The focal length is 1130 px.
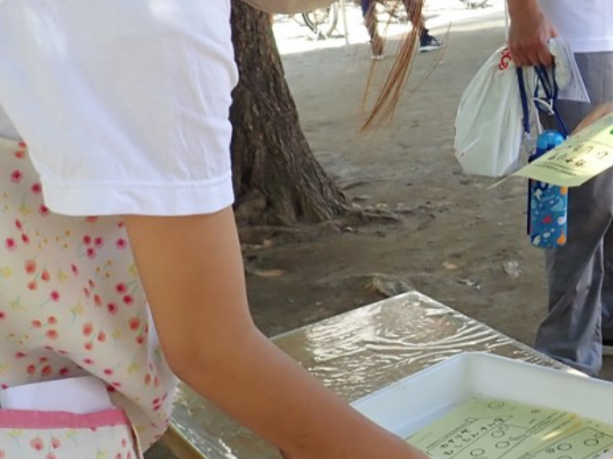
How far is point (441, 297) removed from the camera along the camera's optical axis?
3943 millimetres

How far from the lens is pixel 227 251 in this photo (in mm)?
876

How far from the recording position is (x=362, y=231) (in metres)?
4.69

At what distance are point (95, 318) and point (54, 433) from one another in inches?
3.7

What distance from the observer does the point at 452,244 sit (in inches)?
175

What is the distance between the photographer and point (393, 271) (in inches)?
167

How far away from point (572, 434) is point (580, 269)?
1273mm

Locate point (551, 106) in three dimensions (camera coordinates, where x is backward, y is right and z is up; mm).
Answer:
(-2654, 584, 294)

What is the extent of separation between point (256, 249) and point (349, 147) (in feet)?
5.66

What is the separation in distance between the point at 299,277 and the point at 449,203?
3.27 ft

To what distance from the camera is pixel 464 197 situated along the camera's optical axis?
16.5 feet

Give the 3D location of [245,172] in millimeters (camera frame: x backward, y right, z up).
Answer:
(-4805, -254, 243)

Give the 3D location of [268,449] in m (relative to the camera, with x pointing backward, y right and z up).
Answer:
(-1.73, -0.05, -0.33)

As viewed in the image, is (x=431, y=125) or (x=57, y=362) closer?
(x=57, y=362)

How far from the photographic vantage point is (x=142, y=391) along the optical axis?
39.7 inches

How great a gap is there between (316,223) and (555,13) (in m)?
2.17

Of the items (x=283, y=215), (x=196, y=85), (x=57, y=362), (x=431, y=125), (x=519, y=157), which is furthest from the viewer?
(x=431, y=125)

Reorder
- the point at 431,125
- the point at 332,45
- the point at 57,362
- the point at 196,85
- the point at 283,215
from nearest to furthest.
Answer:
the point at 196,85 → the point at 57,362 → the point at 283,215 → the point at 431,125 → the point at 332,45

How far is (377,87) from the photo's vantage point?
6.86 meters

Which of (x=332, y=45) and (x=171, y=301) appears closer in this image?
(x=171, y=301)

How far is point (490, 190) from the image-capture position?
16.4 ft

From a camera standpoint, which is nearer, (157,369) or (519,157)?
(157,369)

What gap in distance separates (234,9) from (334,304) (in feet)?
3.91
